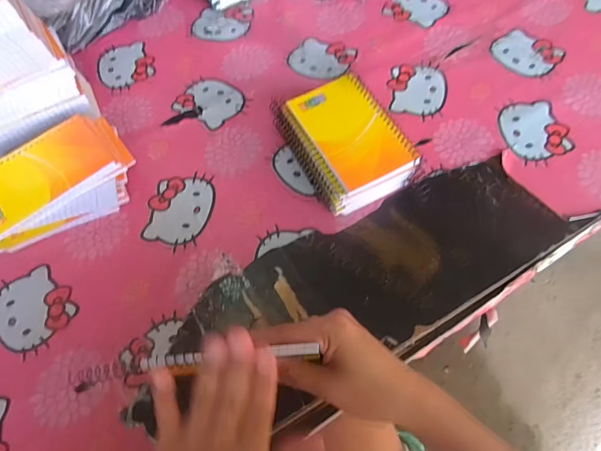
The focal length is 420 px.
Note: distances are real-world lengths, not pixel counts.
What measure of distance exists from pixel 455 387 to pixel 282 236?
988 millimetres

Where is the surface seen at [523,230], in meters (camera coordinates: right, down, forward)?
(0.224, 0.005, 0.422)

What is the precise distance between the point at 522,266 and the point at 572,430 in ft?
3.35

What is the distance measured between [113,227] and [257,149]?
0.18 m

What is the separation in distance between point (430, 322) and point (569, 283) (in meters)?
1.12

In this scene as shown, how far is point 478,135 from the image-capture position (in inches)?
18.93

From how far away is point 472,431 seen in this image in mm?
308

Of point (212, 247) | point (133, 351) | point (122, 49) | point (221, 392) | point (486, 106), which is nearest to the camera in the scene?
point (221, 392)

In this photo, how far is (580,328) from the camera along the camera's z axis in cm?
124.5

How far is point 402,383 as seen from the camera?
0.31 meters

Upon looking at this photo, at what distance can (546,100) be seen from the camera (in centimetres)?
50.0

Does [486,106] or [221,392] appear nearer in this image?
[221,392]

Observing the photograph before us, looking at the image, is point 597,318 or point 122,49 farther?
point 597,318

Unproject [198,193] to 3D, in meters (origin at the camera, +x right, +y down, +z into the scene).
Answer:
(-0.113, -0.035, 0.466)

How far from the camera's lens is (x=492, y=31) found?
0.56 m

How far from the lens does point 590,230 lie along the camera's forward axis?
443 millimetres

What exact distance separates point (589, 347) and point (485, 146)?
1070mm

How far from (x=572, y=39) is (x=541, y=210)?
0.28 m

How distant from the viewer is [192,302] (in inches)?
16.06

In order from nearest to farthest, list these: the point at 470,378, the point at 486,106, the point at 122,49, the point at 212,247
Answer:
1. the point at 212,247
2. the point at 486,106
3. the point at 122,49
4. the point at 470,378

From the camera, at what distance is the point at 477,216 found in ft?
1.42

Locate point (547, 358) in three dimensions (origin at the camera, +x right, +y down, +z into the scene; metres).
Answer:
(0.682, 0.367, 1.161)

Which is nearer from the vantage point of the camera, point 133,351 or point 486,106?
point 133,351
